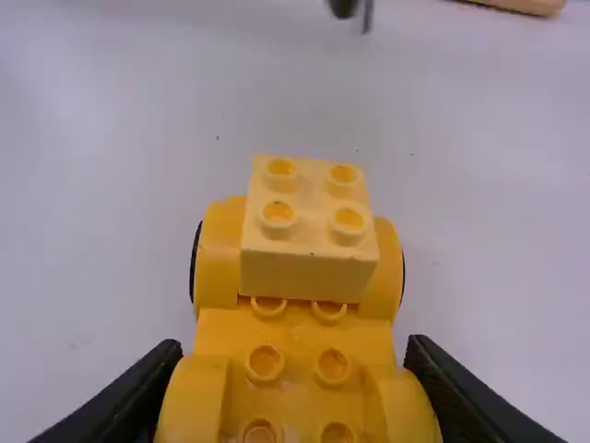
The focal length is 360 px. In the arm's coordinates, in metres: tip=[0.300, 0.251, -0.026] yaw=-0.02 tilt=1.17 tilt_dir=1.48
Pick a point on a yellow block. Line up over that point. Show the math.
Yellow block: pixel (308, 248)
Spot straight below the gripper: (298, 358)
Offset right in the image ≈ -0.001 m
Offset up in the image ≈ 0.015 m
Image right, in the arm's axes = (cos(yaw), sin(yaw)) = (cos(-0.02), sin(-0.02)) = (1.000, -0.020)
Image up, in the arm's axes = (-sin(yaw), cos(yaw)) = (0.020, 1.000)
Move = offset right * image right + offset up * image up = -0.001 * (1.000, -0.020) + 0.015 * (0.020, 1.000) = (-0.001, 0.015) m
Target = tip + move = (0.300, 0.251) + (-0.001, 0.015) = (0.299, 0.266) m
Length of the move = sqrt((-0.001)^2 + 0.015^2) = 0.015 m
Already lined up (within 0.02 m)? 0.015 < 0.02, so yes
